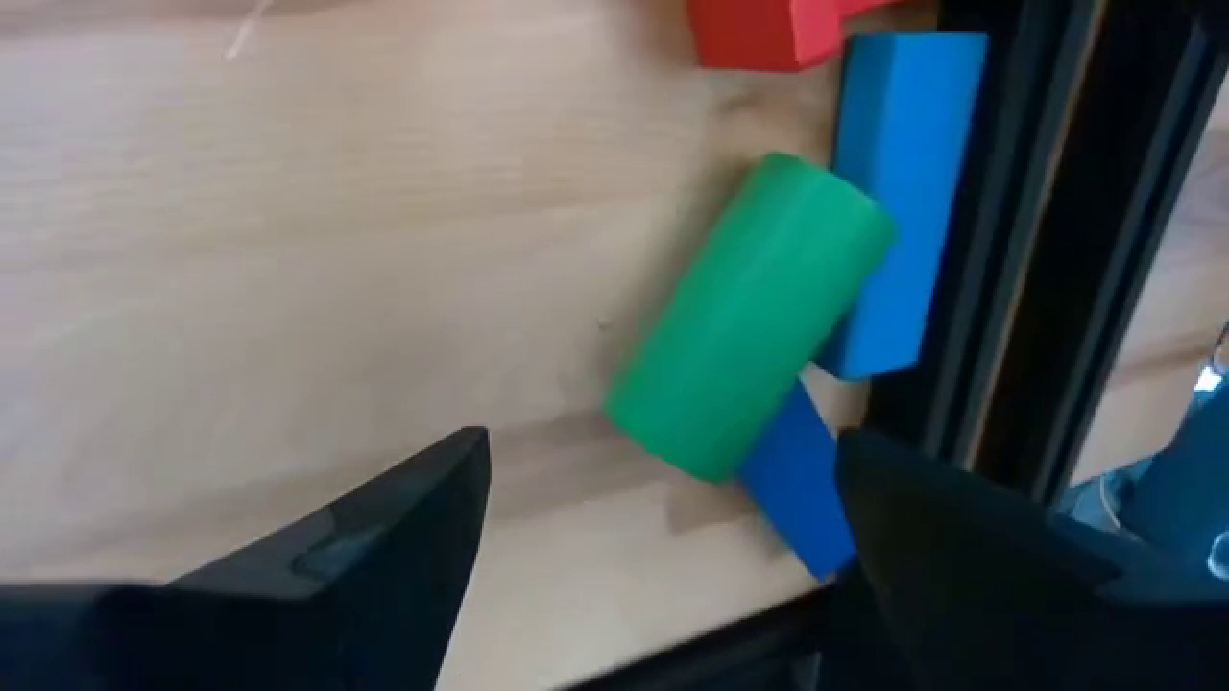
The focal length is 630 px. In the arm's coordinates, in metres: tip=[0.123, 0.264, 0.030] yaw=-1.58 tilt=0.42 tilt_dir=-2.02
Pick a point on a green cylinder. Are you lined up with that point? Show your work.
Green cylinder: pixel (747, 315)
Spot straight below the gripper: (624, 383)
Offset right in the picture ≈ 0.023 m
Offset up in the picture ≈ 0.016 m
Picture right, in the arm's axes = (cos(yaw), sin(yaw)) = (cos(-1.58), sin(-1.58)) = (-0.009, -1.000)
Picture up, in the arm's axes = (-sin(yaw), cos(yaw)) = (1.000, -0.009)
Move = offset right · picture right + offset up · picture up = 0.023 · (-0.009, -1.000) + 0.016 · (1.000, -0.009) = (0.016, -0.023) m
Goal = tip + move = (0.123, 0.264) + (0.016, -0.023) = (0.139, 0.241) m
Distance to move = √(0.016² + (-0.023)²) = 0.028 m
Lined up (within 0.02 m)? 0.028 ≥ 0.02, so no
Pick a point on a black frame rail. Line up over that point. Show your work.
Black frame rail: pixel (1043, 252)
Spot straight below the gripper: (624, 383)
Offset right in the picture ≈ 0.130 m
Offset up in the picture ≈ 0.006 m
Picture right, in the arm's axes = (cos(yaw), sin(yaw)) = (cos(-1.58), sin(-1.58)) = (-0.009, -1.000)
Picture up, in the arm's axes = (-sin(yaw), cos(yaw)) = (1.000, -0.009)
Move = offset right · picture right + offset up · picture up = 0.130 · (-0.009, -1.000) + 0.006 · (1.000, -0.009) = (0.005, -0.130) m
Goal = tip + move = (0.123, 0.264) + (0.005, -0.130) = (0.128, 0.134) m
Distance to move = √(0.005² + (-0.130)²) = 0.130 m
Lined up before moving (within 0.02 m)? 0.130 ≥ 0.02, so no
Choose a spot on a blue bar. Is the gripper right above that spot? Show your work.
Blue bar: pixel (903, 194)
Spot straight below the gripper: (624, 383)
Offset right in the picture ≈ 0.067 m
Offset up in the picture ≈ 0.032 m
Picture right, in the arm's axes = (cos(yaw), sin(yaw)) = (cos(-1.58), sin(-1.58)) = (-0.009, -1.000)
Picture up, in the arm's axes = (-sin(yaw), cos(yaw)) = (1.000, -0.009)
Move = offset right · picture right + offset up · picture up = 0.067 · (-0.009, -1.000) + 0.032 · (1.000, -0.009) = (0.031, -0.067) m
Goal = tip + move = (0.123, 0.264) + (0.031, -0.067) = (0.154, 0.197) m
Distance to move = √(0.031² + (-0.067)²) = 0.074 m
Lined up (within 0.02 m)? 0.074 ≥ 0.02, so no
